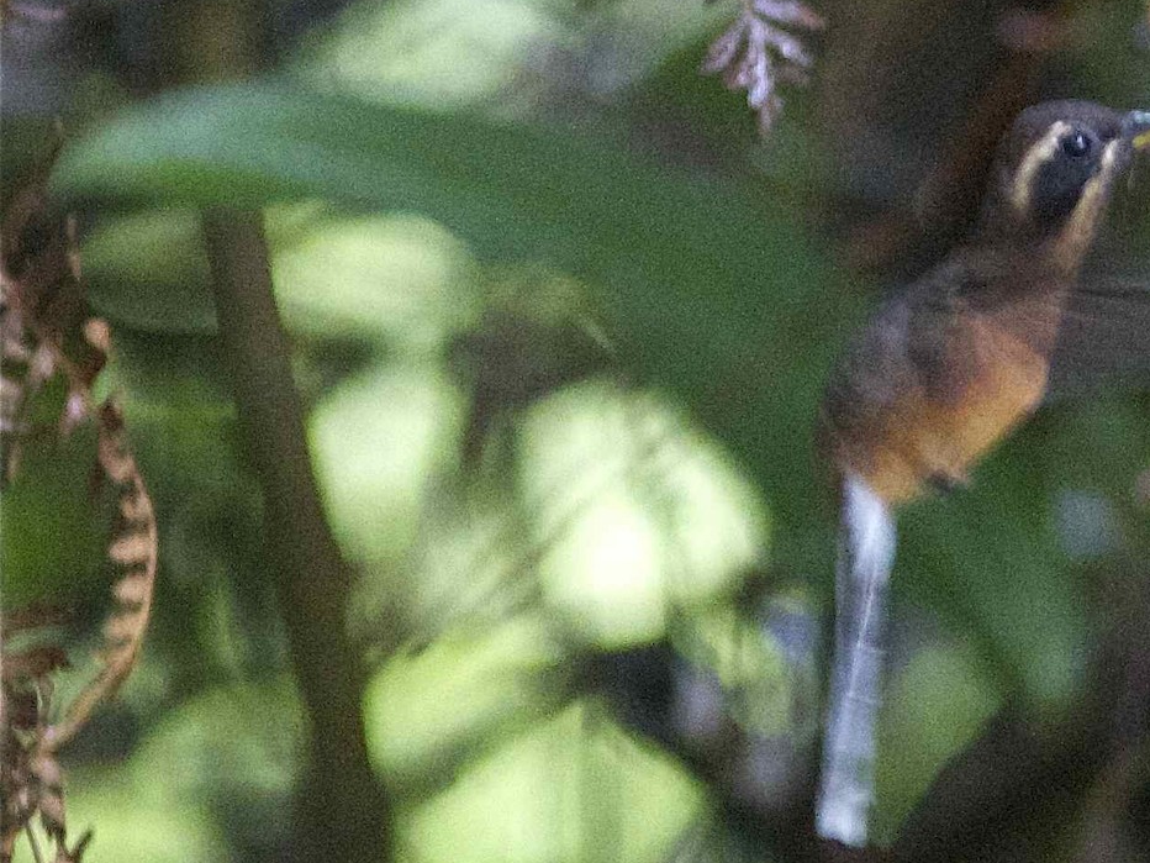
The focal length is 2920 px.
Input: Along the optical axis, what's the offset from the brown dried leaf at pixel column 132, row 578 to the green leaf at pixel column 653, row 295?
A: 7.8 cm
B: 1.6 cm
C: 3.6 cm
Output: A
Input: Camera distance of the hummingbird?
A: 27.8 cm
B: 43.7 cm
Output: B
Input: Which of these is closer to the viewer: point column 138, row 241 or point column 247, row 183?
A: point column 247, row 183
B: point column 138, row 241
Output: A
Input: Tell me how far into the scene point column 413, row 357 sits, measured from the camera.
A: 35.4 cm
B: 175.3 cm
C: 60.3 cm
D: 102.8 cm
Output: C
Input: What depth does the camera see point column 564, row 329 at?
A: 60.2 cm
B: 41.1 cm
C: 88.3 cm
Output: A
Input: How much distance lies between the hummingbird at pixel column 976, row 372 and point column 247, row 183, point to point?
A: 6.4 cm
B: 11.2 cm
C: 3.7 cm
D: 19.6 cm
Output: B
